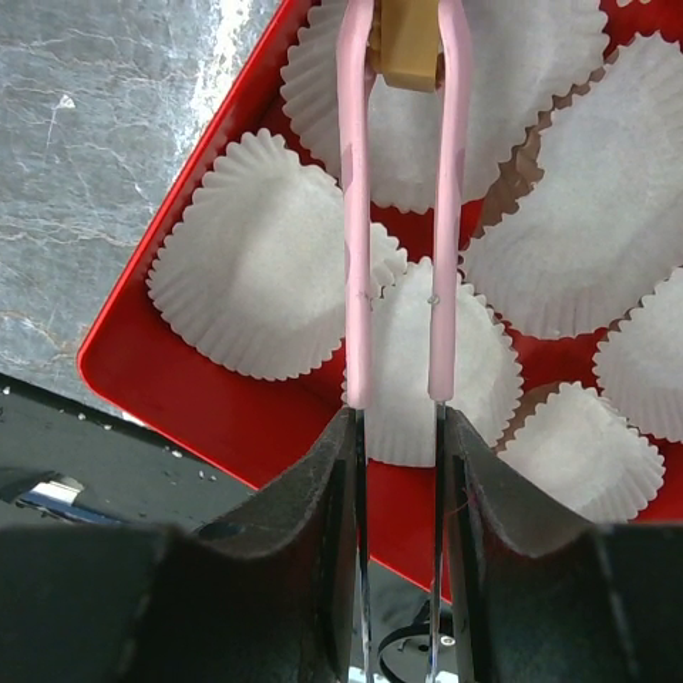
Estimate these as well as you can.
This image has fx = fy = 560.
<question>Still short of the tan chocolate at <410, 49> after the jaws advance 100 millimeters straight ahead? Reply YES or NO.</question>
<answer>NO</answer>
<question>What's the z-distance of the red box at <144, 386> from the camera? [mm] Reply in plain English.</question>
<answer>That's 168 millimeters.</answer>
<question>Would you say the white paper cup at <505, 86> is less than 70 millimeters from the gripper's fingertips? Reply YES or NO.</question>
<answer>NO</answer>
<question>Which direction, left or right, aligns the end effector with the red box at <144, 386>? Reply in plain English.</question>
<answer>Left, as far as I can tell.</answer>
